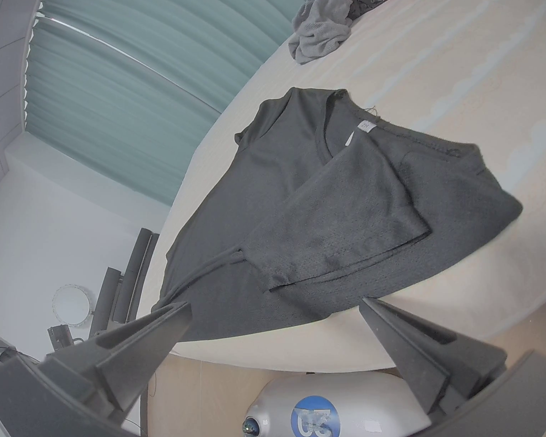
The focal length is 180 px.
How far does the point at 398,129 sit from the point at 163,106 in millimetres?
1962

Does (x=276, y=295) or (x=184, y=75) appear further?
(x=184, y=75)

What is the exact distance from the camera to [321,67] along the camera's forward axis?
11.13 inches

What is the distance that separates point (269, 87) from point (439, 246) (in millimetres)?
608

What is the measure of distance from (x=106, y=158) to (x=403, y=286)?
2777 millimetres

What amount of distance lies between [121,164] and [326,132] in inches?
102.19

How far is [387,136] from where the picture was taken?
0.131 meters

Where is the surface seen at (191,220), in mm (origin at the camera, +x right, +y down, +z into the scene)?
(-218, 5, 473)

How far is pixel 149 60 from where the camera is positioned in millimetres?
1048

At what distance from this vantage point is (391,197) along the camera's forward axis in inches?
4.44

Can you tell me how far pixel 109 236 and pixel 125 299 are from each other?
77.8 cm

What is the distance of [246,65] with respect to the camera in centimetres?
121.4

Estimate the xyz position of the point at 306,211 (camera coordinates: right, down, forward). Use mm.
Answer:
(31, -6, 169)

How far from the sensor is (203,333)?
23.3 cm

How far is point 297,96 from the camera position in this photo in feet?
0.895

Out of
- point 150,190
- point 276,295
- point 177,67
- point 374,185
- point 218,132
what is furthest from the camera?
point 150,190

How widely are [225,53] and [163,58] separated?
52.6 centimetres

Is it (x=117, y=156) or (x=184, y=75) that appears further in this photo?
(x=117, y=156)

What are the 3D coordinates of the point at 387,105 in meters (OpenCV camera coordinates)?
(0.113, -0.110, 0.146)

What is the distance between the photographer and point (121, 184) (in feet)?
6.628

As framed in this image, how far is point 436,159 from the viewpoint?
95 mm

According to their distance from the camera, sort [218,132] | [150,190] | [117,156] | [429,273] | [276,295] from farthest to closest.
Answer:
[150,190], [117,156], [218,132], [276,295], [429,273]

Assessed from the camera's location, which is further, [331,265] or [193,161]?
[193,161]
